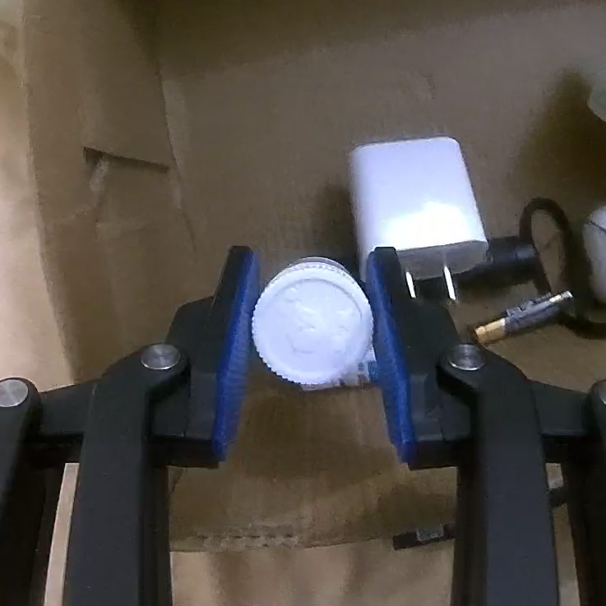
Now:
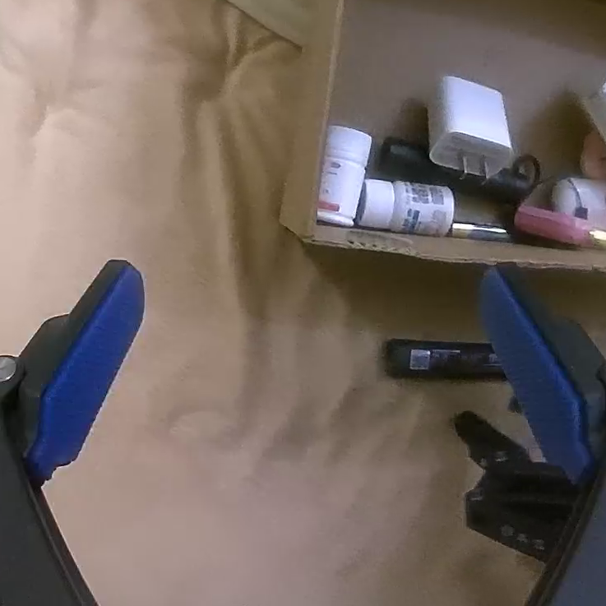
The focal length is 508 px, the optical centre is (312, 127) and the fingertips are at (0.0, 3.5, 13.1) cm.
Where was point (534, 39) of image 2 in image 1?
[491, 17]
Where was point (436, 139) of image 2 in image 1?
[361, 259]
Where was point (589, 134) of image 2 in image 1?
out of view
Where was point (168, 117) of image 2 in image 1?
[46, 306]
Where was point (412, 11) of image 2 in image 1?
[288, 59]
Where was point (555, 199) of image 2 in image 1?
[587, 252]
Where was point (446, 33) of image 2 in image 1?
[350, 69]
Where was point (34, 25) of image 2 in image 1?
out of view
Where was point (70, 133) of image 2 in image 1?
out of view
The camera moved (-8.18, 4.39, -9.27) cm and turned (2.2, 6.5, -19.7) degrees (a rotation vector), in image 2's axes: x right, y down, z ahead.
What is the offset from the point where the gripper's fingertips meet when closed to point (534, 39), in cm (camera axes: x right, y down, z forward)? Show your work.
Same point in image 1: (491, 17)
Lens distortion: too large to triangulate
Depth ≈ 30.6 cm
Right of the camera ≈ 14.6 cm
Down from the camera ≈ -5.8 cm
Offset = (right, down, depth) − fingertips = (14.6, -5.8, 30.6) − (0.0, 3.5, 13.1) = (14.6, -9.3, 17.5) cm
If I closed now, would that point be between the fingertips? no
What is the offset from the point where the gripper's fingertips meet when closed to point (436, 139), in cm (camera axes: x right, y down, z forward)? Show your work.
Same point in image 1: (361, 259)
Lens distortion: small
Corrected for the turn = (361, 259) rotated by (-2.2, -6.5, 19.7) degrees = (253, 279)
Parallax in x = 253 − 436 = -183 px
Pixels from centre = 253 − 312 = -59 px
Depth = (focal length × move right − pixels from centre × move ahead) ÷ parallax = (508 × (-8.18) − (-59) × (-9.27)) ÷ (-183) = (-4155.44 − 546.93) ÷ (-183) = -4702.37 ÷ (-183) = 25.7 cm
Right of the camera = (x − centre x) × depth ÷ focal length = (436 − 312) × 25.7 ÷ 508 = 6.3 cm
Down from the camera = (y − centre y) × depth ÷ focal length = (139 − 127) × 25.7 ÷ 508 = 0.6 cm
Offset = (right, down, depth) − fingertips = (6.3, 0.6, 25.7) − (0.0, 3.5, 13.1) = (6.3, -2.9, 12.6) cm
If I closed now, would that point be between the fingertips? no
